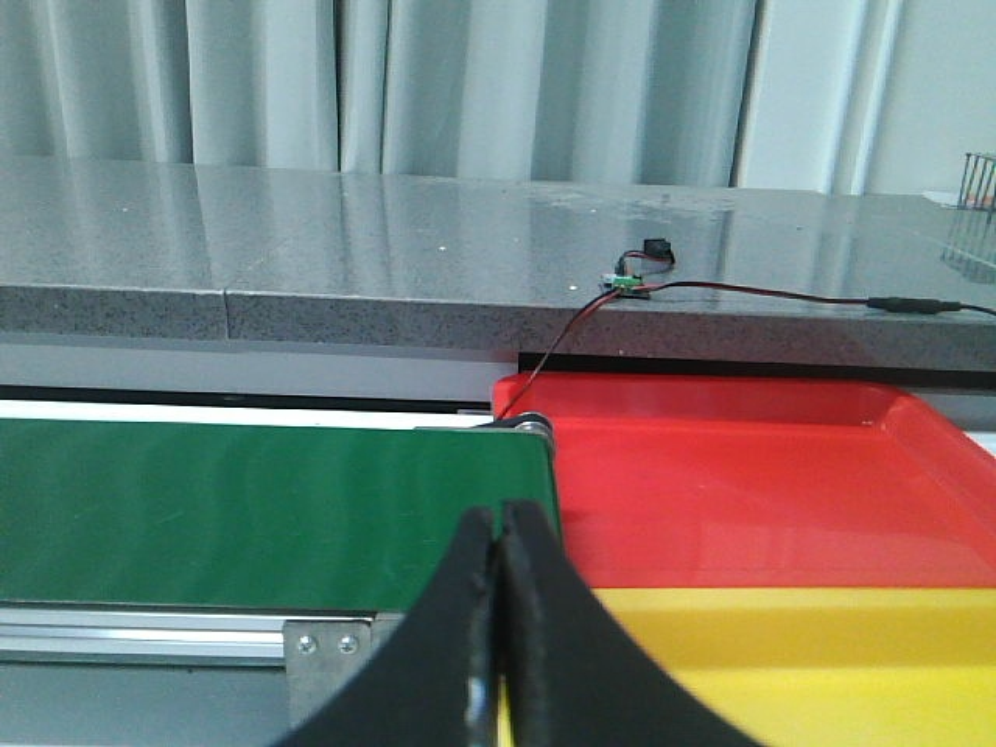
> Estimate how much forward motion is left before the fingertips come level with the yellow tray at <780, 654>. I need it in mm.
191 millimetres
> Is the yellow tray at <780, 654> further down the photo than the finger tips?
yes
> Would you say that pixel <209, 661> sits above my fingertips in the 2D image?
no
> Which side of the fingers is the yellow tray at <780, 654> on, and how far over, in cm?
right by 12.9 centimetres
